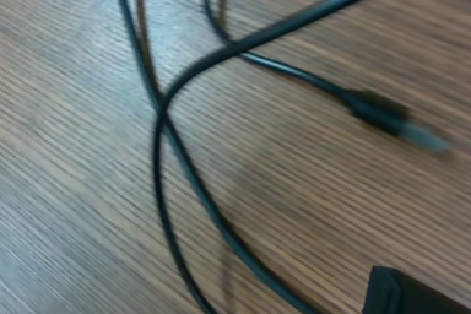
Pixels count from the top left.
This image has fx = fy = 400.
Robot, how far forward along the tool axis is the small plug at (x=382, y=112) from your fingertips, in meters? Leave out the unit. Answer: 0.056
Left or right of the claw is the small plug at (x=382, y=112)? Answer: right
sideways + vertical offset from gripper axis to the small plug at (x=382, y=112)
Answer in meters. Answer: right 0.068 / up 0.023
